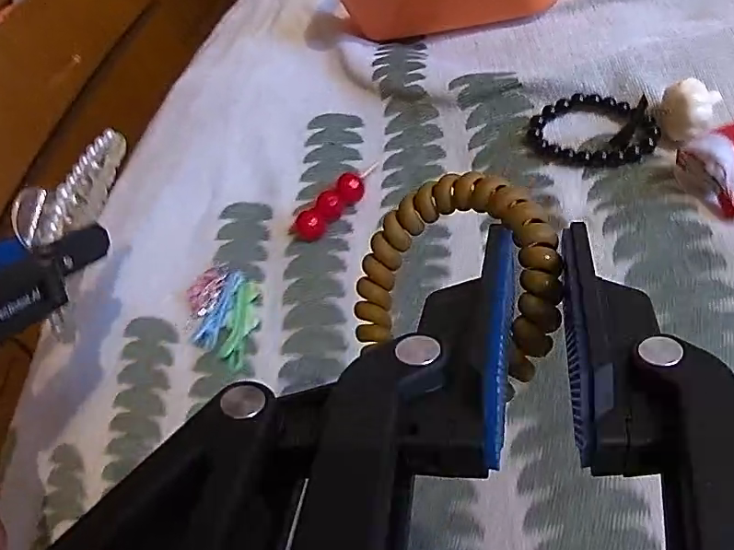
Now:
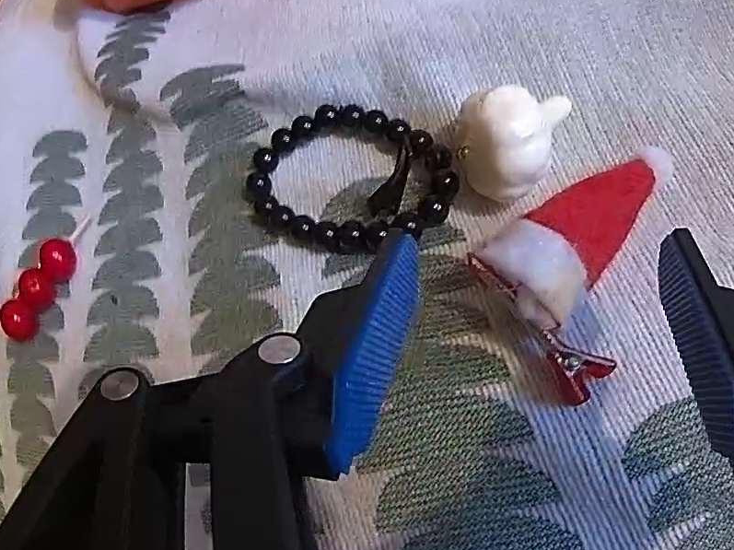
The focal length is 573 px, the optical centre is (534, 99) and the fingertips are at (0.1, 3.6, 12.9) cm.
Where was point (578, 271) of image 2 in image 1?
out of view
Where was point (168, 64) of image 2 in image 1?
[445, 71]
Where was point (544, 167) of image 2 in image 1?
[709, 121]
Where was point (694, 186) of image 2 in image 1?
out of view
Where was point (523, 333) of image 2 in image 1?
[703, 192]
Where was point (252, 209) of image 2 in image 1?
[529, 149]
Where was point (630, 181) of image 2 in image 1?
out of view
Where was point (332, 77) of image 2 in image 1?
[582, 78]
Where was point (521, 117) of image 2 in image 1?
[700, 92]
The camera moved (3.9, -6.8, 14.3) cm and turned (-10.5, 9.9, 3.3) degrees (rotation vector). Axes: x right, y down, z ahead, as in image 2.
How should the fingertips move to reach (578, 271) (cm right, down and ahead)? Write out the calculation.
Match in image 1: out of view, so can't triangulate
Depth by eye ~ 12.9 cm
Right of the camera = (x - centre x) * depth / focal length = (578 - 534) * 12.9 / 573 = 1.0 cm
Down from the camera = (y - centre y) * depth / focal length = (271 - 99) * 12.9 / 573 = 3.9 cm
From the fingertips = (right, down, depth) - fingertips = (1.0, 3.9, 12.9) - (0.1, 3.6, 12.9) = (0.9, 0.3, 0.0) cm
Between the fingers? yes
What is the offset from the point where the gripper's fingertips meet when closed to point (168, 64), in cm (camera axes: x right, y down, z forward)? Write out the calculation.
Match in image 1: (445, 71)
Lens distortion: too large to triangulate
Depth by eye ~ 22.3 cm
Right of the camera ~ -16.8 cm
Down from the camera ~ -1.6 cm
From the fingertips = (right, down, depth) - fingertips = (-16.8, -1.6, 22.3) - (0.1, 3.6, 12.9) = (-16.9, -5.2, 9.4) cm
Between the fingers? no
